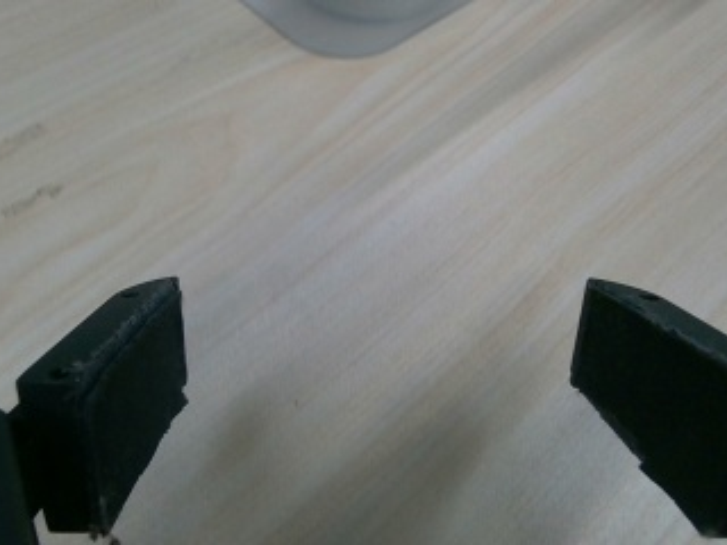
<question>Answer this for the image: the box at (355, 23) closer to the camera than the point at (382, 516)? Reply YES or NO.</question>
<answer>NO</answer>
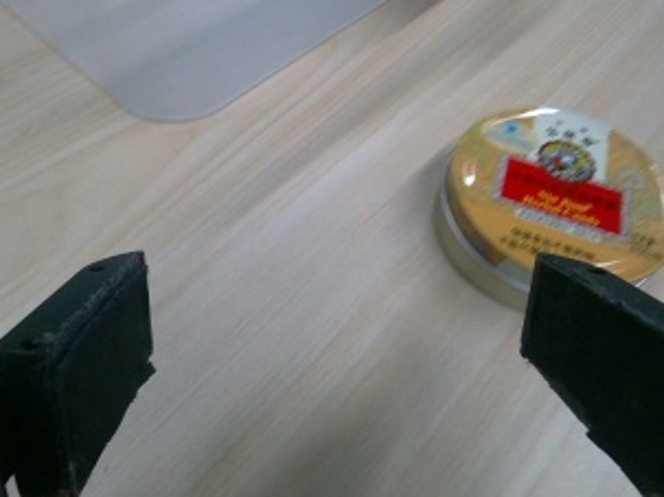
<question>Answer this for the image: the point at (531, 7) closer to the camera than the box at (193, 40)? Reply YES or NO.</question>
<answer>NO</answer>
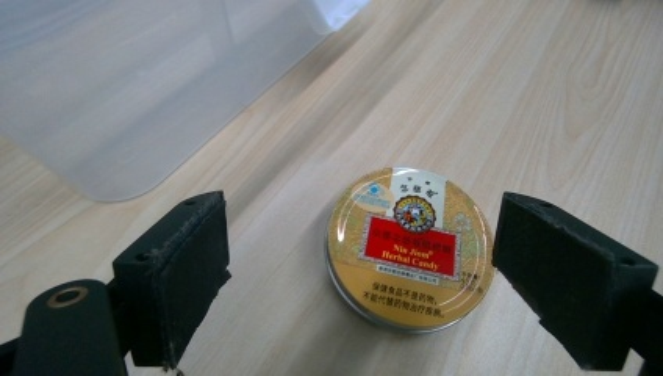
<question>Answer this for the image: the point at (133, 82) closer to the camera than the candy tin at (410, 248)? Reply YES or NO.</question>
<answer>NO</answer>
